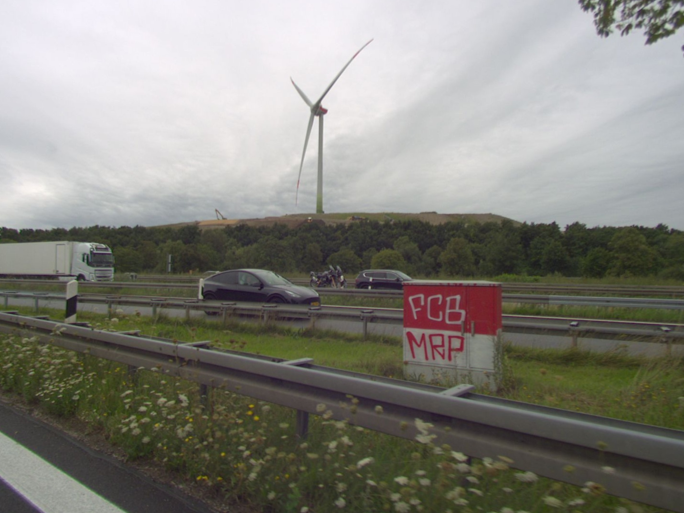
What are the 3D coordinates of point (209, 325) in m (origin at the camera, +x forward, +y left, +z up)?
(12.44, 3.55, -1.78)

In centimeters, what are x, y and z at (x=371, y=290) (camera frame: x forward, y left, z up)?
(2348, -139, -163)

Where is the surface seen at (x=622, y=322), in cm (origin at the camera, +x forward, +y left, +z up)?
(844, -470, -108)

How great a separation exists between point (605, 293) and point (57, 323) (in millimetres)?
29708

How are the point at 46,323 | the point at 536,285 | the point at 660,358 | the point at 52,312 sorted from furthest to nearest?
1. the point at 536,285
2. the point at 52,312
3. the point at 46,323
4. the point at 660,358

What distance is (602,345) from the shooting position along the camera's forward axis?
8.25 m

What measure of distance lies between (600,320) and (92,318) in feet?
45.3

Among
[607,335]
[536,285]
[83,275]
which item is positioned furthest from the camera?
[83,275]

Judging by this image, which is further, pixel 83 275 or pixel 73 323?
pixel 83 275

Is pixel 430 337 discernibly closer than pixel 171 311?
Yes

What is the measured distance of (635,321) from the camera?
8479 mm

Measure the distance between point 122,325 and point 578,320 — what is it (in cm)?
1144

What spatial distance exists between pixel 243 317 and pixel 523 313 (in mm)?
11314

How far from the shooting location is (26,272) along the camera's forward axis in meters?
43.7

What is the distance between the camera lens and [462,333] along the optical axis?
6.97 meters

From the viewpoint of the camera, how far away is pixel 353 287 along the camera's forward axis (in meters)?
23.4

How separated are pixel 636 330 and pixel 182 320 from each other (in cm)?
1087

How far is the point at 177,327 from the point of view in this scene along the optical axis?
12.6 metres

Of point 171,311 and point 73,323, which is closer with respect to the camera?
point 171,311

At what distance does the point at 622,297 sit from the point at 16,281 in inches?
1758

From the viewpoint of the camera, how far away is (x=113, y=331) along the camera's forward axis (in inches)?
495

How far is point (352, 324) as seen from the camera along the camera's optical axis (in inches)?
410

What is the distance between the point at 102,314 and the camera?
1493 cm
